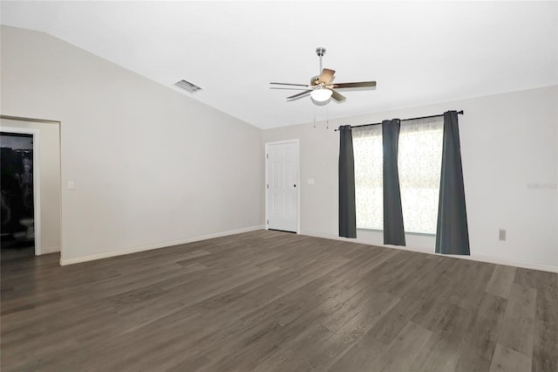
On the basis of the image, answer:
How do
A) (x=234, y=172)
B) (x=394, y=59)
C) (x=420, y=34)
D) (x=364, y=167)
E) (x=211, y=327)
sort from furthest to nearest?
(x=234, y=172) → (x=364, y=167) → (x=394, y=59) → (x=420, y=34) → (x=211, y=327)

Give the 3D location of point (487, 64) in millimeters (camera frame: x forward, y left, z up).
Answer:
(3166, -2627, 1530)

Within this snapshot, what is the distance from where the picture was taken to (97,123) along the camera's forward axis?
4.02m

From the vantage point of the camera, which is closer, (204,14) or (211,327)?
(211,327)

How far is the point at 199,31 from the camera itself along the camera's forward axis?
316 centimetres

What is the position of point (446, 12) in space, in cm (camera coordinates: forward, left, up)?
(246, -164, 169)

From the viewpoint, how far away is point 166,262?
12.7ft

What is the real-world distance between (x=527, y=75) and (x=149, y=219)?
613 cm

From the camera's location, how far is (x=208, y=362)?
1.72 meters

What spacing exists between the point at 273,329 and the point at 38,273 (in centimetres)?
349

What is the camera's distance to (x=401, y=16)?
255 cm

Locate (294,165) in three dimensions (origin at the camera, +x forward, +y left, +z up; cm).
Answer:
(608, -37, 49)

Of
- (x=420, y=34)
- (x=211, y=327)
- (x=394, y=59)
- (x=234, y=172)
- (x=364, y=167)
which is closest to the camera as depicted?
(x=211, y=327)

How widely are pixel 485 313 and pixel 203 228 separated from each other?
4.68m

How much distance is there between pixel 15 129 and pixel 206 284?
406 centimetres

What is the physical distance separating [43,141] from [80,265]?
2.43 m

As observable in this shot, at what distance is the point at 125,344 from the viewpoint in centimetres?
192

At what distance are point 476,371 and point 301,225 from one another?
173 inches

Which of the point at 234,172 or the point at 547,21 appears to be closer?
the point at 547,21

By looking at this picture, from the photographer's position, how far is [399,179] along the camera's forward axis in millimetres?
4605

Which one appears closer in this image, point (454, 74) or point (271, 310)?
point (271, 310)

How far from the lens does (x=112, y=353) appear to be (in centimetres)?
182

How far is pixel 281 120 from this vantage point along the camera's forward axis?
5.96 m
